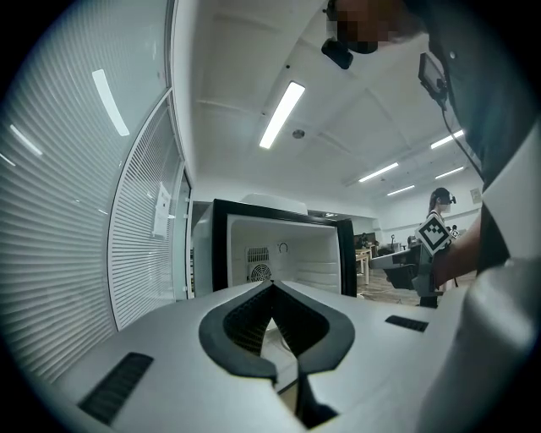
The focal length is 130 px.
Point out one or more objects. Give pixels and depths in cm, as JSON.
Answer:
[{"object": "fridge", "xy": [284, 254], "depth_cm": 52.5}]

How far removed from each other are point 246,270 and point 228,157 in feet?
10.89

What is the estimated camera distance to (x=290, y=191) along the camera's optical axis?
359.4 cm

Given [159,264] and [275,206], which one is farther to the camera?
[159,264]

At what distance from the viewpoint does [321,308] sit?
0.06 meters

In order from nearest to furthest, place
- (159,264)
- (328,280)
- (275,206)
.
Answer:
(275,206), (328,280), (159,264)

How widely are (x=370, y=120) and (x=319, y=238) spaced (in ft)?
11.24

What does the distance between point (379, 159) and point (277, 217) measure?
4786 mm

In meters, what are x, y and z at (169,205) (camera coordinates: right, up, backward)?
(-1.121, 0.143, -1.218)

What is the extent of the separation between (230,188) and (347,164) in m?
3.46

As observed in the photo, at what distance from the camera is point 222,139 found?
8.101 feet

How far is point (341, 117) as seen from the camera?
2069 mm

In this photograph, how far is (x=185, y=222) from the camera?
7.338 ft

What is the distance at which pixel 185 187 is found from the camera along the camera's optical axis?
6.835ft

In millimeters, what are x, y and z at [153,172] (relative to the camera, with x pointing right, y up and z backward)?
(-955, 376, -804)

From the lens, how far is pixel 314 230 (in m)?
0.38

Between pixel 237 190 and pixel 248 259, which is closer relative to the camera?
pixel 248 259

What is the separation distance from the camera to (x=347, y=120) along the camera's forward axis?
210.9 cm
